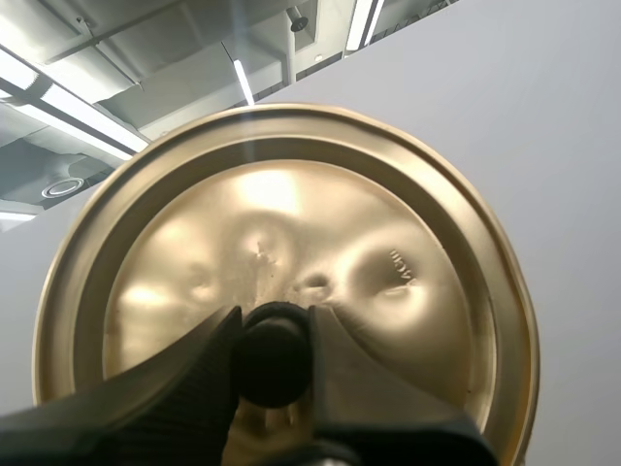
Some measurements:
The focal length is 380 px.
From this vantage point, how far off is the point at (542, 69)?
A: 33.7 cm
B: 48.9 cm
A

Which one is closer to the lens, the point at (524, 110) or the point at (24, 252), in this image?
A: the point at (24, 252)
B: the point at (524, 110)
A

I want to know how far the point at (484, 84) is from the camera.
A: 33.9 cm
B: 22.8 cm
A

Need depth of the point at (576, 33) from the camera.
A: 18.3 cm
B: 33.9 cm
B

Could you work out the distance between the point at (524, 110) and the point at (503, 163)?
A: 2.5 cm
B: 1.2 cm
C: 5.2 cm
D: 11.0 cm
C

